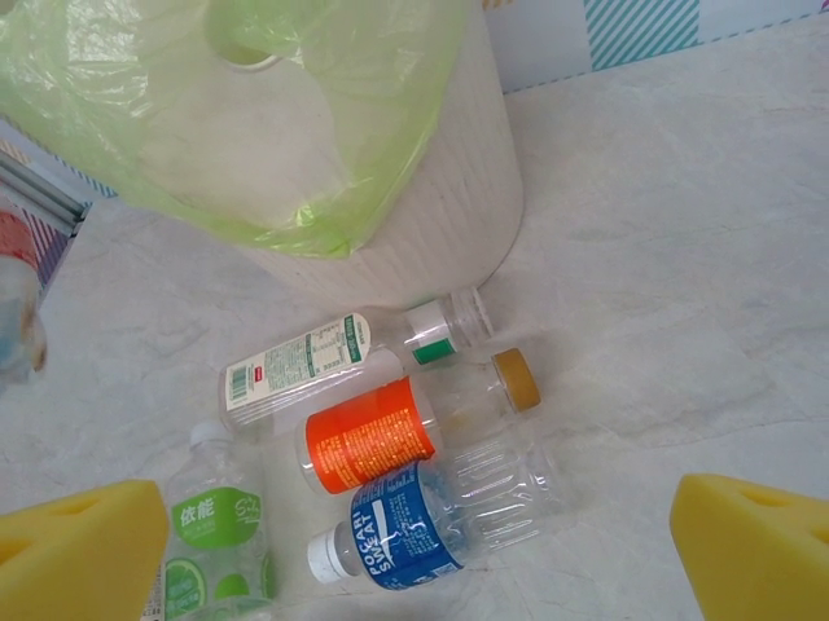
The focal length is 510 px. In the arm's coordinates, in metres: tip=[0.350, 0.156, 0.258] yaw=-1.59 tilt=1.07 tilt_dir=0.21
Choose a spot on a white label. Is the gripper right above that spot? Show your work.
White label: at (332, 348)
Going straight down, the gripper lands at: (579, 588)
Gap right in the picture ≈ -0.134 m
Gap up in the picture ≈ 0.148 m
Picture right, in the arm's axes = (cos(yaw), sin(yaw)) = (cos(-1.59), sin(-1.59)) = (-0.019, -1.000)
Picture up, in the arm's axes = (-sin(yaw), cos(yaw)) = (1.000, -0.019)
Move = gap right · picture right + gap up · picture up = -0.134 · (-0.019, -1.000) + 0.148 · (1.000, -0.019) = (0.151, 0.131) m
Target = tip + move = (0.350, 0.156) + (0.151, 0.131) = (0.501, 0.287) m
Length of the move = √(0.151² + 0.131²) = 0.200 m
Lined up (within 0.02 m)? 0.200 ≥ 0.02, so no
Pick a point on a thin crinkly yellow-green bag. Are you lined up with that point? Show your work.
Thin crinkly yellow-green bag: at (272, 123)
Going straight down, the gripper lands at: (579, 588)
Gap right in the picture ≈ -0.073 m
Gap up in the picture ≈ 0.168 m
Picture right, in the arm's axes = (cos(yaw), sin(yaw)) = (cos(-1.59), sin(-1.59)) = (-0.019, -1.000)
Picture up, in the arm's axes = (-sin(yaw), cos(yaw)) = (1.000, -0.019)
Move = gap right · picture right + gap up · picture up = -0.073 · (-0.019, -1.000) + 0.168 · (1.000, -0.019) = (0.169, 0.070) m
Target = tip + move = (0.350, 0.156) + (0.169, 0.070) = (0.519, 0.226) m
Length of the move = √(0.169² + 0.070²) = 0.183 m
Lined up (within 0.02 m)? 0.183 ≥ 0.02, so no
